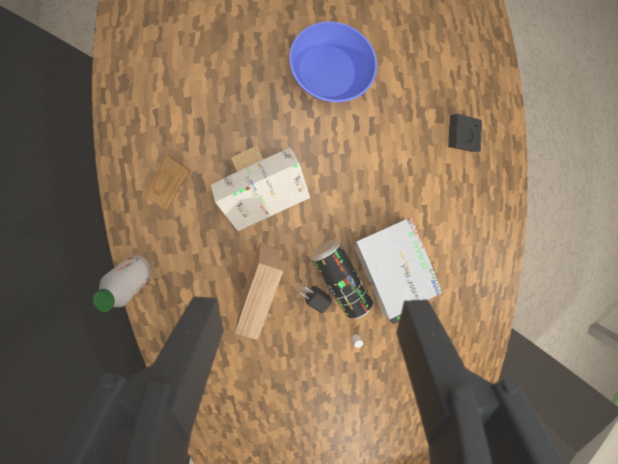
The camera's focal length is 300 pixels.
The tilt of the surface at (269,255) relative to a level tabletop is 90 deg.
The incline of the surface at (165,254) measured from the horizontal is 0 deg.
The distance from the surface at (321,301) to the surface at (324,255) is 84 millimeters.
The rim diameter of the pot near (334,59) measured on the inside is 125 millimeters.
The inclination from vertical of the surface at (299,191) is 45 deg.
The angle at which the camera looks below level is 75 deg.
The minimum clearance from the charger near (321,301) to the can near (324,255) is 6 millimeters.
